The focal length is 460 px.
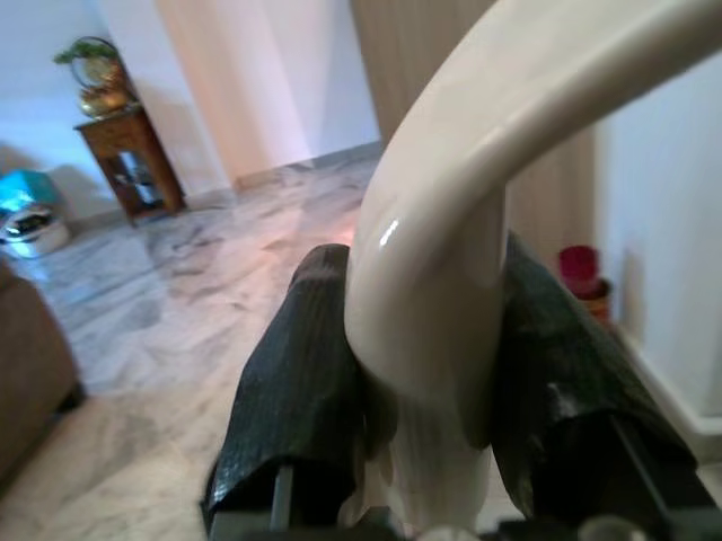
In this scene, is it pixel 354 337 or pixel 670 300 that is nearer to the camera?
pixel 354 337

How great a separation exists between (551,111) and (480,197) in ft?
0.060

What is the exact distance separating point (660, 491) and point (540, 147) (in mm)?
62

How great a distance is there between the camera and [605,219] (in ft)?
3.203

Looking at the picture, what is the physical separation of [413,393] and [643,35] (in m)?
0.058

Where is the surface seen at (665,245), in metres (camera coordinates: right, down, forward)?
(0.522, -0.035, 0.781)

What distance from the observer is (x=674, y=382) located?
0.832 metres

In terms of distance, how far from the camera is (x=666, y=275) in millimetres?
793

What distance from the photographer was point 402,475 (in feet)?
0.262

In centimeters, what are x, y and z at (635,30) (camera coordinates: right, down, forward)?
(3.7, -3.2, 6.1)

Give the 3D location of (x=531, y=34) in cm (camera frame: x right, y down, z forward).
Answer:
(2.9, -3.9, 7.7)

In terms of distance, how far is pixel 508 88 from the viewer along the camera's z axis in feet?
0.254

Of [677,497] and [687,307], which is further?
[687,307]

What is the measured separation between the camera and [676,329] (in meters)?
0.798

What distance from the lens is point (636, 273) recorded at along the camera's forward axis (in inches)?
34.80

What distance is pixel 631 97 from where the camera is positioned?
7.0 cm

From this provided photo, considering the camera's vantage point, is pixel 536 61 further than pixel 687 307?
No

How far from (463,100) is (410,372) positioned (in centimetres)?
5.4

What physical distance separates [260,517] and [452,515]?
0.036 m

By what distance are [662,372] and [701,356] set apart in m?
0.127

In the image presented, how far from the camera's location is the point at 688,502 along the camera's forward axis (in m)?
0.080
